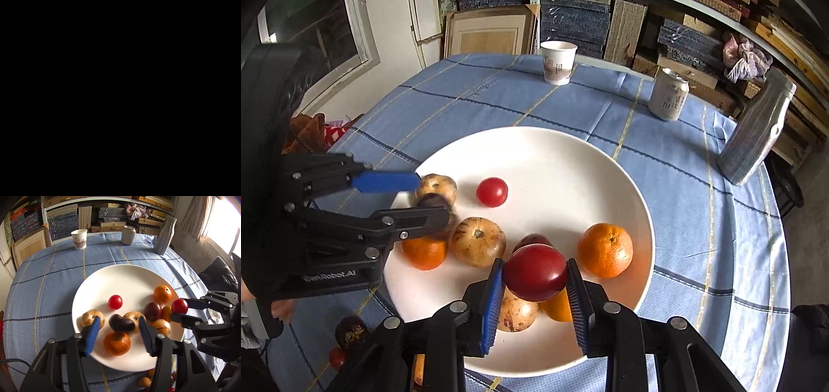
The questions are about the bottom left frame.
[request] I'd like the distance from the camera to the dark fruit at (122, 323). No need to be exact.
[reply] ~12 cm.
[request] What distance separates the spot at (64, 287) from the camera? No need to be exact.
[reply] ~23 cm.
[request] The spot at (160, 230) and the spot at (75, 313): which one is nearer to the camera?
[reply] The spot at (75, 313).
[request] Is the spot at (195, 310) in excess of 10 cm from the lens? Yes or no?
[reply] Yes.
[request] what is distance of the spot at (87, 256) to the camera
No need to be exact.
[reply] ~32 cm.
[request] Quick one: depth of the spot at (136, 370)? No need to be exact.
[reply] ~11 cm.
